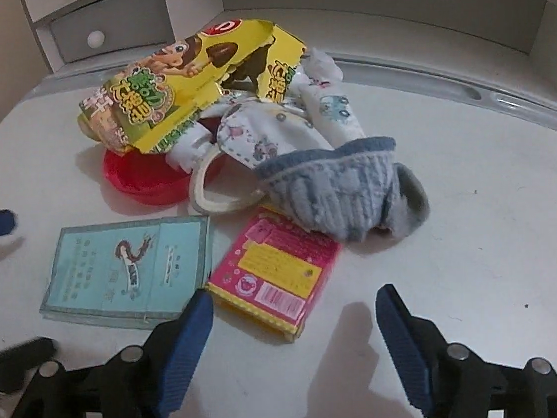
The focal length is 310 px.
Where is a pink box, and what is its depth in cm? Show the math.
Location: (279, 275)
Edges: (230, 249), (320, 295)
Size in pixels = √((320 − 230)² + (295 − 249)²) = 101 px
Actual size ≈ 4.4 cm
Depth = focal length × actual size ÷ size in pixels = 310 × 4.4 ÷ 101 = 13.5 cm
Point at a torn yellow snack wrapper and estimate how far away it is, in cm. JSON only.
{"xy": [174, 91], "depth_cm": 16.4}
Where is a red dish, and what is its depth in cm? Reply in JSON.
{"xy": [135, 178], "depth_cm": 17.3}
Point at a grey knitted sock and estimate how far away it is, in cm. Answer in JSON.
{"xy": [343, 195], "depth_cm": 12.6}
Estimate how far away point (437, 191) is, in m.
0.166
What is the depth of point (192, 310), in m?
0.098
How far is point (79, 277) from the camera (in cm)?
14.0
